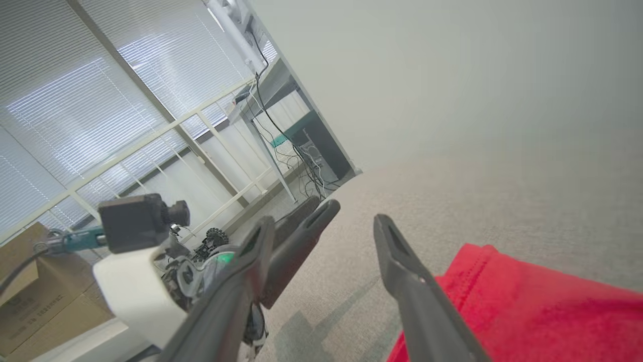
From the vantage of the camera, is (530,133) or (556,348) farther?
(530,133)

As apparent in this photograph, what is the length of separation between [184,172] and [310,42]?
1830mm

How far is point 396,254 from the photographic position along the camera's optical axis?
0.086m

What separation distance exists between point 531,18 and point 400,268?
565 millimetres

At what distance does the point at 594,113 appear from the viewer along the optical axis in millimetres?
404

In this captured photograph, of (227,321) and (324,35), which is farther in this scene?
(324,35)

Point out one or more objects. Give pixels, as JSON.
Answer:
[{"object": "cardboard box", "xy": [35, 296]}]

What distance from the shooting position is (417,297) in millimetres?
70

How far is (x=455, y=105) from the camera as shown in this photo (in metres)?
0.578

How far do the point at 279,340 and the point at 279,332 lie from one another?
0.016 m

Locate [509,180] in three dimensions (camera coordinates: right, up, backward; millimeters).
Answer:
(239, 26, -308)

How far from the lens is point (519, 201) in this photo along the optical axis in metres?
0.265

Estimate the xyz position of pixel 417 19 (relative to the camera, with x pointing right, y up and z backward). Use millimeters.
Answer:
(210, 392, -525)

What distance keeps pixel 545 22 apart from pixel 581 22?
50mm

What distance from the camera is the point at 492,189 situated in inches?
12.39

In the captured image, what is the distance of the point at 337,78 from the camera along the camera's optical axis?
0.783 meters

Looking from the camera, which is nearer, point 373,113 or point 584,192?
point 584,192

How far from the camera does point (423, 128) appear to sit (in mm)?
677
